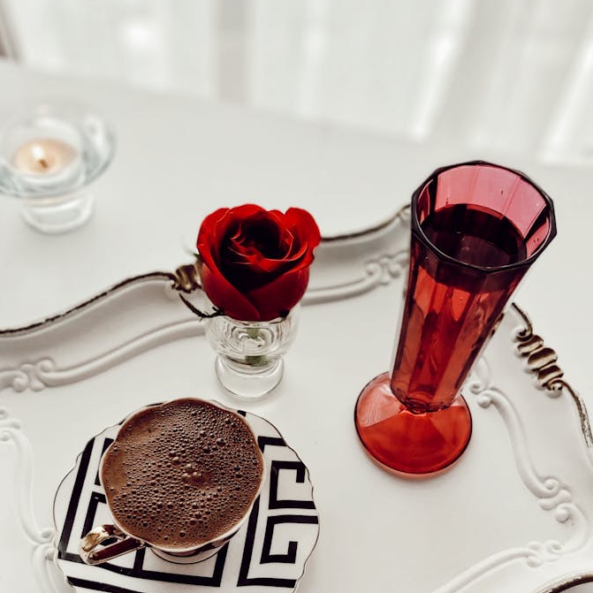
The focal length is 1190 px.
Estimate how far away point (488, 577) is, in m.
0.53
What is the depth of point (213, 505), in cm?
49.9
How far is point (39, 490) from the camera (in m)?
0.54
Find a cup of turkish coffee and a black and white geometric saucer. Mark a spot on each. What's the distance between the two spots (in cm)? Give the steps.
Cup of turkish coffee: at (178, 481), depth ~ 50.3 cm
Black and white geometric saucer: at (200, 584), depth ~ 50.7 cm
Gap across the image ~ 4.5 cm
Depth gap = 50.7 - 50.3 = 0.4 cm
Distance = sqrt(gap across the image**2 + depth gap**2) = sqrt(4.5**2 + 0.4**2) = 4.5 cm
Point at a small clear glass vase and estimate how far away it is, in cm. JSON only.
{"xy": [250, 352], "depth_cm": 55.4}
